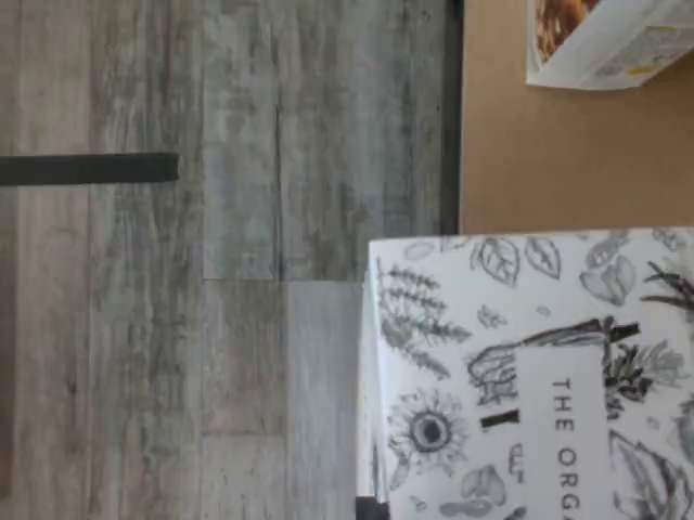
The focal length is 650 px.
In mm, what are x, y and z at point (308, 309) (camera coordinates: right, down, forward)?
(-30, 24, 411)

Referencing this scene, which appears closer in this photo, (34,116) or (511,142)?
(511,142)

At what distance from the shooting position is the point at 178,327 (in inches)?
16.19

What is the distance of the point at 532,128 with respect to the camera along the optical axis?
33.7cm

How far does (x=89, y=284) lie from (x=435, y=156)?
0.232m

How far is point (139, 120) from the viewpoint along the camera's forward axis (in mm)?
414

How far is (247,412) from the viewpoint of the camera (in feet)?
1.345

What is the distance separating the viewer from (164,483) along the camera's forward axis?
1.345ft

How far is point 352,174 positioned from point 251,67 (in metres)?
0.093

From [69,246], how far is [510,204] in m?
0.271

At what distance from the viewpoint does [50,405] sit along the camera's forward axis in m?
0.412

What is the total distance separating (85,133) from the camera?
0.414 m

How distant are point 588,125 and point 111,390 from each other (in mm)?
319

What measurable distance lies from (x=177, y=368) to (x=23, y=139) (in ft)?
0.572

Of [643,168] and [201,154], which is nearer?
[643,168]

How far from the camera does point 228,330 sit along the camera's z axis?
16.17 inches

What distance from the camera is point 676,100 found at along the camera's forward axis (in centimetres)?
33.6

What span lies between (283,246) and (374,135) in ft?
0.297

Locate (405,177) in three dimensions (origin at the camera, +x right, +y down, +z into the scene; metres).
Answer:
(0.031, -0.060, 0.412)

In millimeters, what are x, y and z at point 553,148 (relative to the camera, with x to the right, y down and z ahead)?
(101, -63, 337)

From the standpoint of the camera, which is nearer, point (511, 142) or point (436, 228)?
point (511, 142)
